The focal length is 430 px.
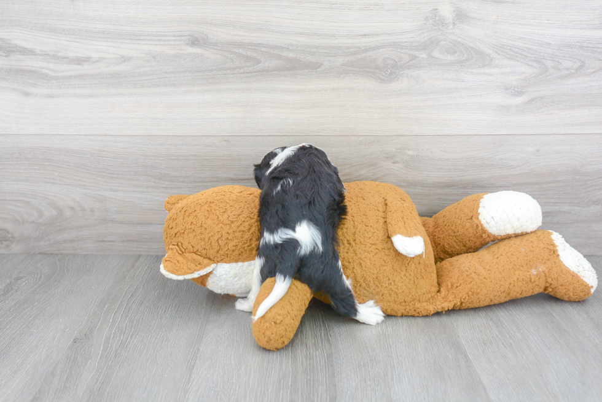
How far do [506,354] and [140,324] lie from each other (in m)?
0.73

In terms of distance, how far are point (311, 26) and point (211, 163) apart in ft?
1.40

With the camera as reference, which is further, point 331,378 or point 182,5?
point 182,5

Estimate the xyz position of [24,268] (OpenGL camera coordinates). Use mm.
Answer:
(-757, -185, -1168)

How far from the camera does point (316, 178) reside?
0.84m

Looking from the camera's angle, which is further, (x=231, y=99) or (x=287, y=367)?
(x=231, y=99)

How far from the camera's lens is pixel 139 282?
3.55 ft

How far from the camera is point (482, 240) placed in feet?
3.10

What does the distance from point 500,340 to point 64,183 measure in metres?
1.13

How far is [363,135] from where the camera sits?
1.08m

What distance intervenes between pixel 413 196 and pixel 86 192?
0.89 metres

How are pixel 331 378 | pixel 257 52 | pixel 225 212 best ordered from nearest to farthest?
pixel 331 378
pixel 225 212
pixel 257 52

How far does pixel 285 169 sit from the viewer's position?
2.79 feet

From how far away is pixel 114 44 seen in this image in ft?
3.46

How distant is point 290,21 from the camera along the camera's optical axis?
3.35 feet

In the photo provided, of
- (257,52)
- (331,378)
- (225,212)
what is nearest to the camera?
(331,378)

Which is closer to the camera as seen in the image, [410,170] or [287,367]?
[287,367]

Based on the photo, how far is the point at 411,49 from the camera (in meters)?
1.03

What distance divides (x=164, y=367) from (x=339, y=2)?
2.87 feet

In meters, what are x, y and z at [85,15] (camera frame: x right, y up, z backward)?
(-0.53, 0.45, -1.04)

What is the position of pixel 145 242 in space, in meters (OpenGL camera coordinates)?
(-0.45, -0.12, -1.22)

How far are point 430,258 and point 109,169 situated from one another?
0.85 m

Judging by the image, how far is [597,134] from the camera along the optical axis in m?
1.07
